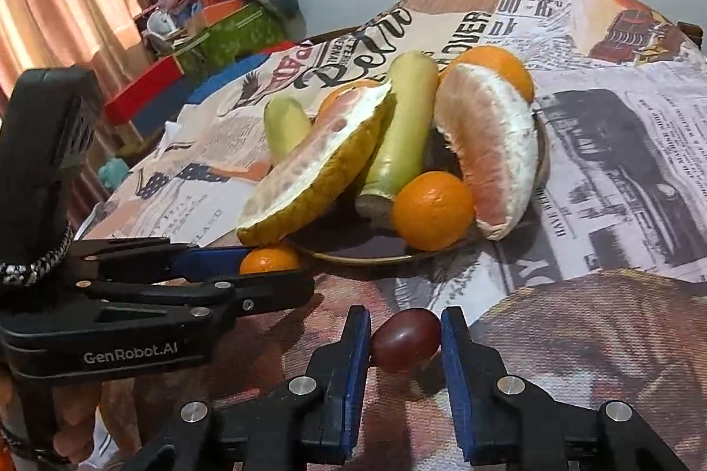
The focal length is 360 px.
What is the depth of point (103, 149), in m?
1.28
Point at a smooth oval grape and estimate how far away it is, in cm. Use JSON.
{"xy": [406, 340], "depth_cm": 11.2}
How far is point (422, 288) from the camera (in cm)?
17.0
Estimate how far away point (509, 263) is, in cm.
16.7
